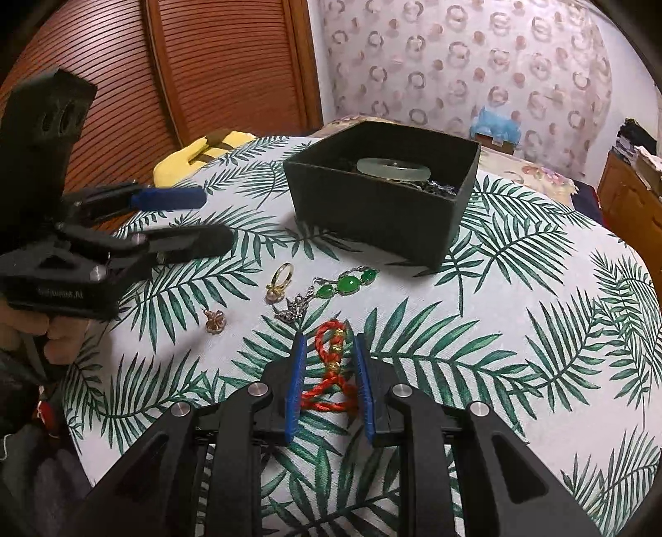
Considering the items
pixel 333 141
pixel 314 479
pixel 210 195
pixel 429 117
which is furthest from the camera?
pixel 429 117

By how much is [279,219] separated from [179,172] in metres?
0.496

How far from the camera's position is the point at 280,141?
383mm

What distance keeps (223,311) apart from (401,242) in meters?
0.129

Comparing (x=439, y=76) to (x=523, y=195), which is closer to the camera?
(x=523, y=195)

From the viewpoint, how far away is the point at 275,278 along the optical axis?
6.93 inches

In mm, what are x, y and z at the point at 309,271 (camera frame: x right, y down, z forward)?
(-14, -6, 177)

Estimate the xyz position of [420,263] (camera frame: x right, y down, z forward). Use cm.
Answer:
(6.2, -1.1, 16.6)

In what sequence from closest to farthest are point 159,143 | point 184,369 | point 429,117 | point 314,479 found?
point 314,479, point 184,369, point 159,143, point 429,117

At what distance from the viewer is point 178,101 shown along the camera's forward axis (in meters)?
0.602

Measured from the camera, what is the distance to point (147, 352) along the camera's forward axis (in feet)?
0.474

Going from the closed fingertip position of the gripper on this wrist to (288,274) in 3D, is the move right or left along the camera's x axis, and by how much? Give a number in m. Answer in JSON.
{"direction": "left", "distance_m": 0.030}

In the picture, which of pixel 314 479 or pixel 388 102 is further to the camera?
pixel 388 102

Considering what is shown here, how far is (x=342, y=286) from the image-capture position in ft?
0.534

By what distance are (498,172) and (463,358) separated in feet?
3.513

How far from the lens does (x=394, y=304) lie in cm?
15.0

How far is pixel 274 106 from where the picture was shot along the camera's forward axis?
38.79 inches

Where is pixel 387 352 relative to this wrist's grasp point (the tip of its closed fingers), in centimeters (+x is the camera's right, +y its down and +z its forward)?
(3.0, 0.3, 0.1)

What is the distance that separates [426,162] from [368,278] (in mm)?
148

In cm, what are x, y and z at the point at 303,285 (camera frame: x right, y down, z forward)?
(-1.7, 0.4, 16.8)

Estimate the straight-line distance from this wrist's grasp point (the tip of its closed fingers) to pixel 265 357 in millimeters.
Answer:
40

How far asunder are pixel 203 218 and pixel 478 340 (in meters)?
0.274

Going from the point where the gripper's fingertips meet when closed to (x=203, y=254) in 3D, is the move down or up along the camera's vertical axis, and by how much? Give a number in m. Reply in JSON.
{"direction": "up", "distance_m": 0.049}

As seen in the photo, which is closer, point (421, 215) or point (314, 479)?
point (314, 479)

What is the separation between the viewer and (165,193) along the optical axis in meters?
0.150

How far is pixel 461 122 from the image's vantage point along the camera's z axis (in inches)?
58.23

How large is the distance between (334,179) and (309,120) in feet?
4.425
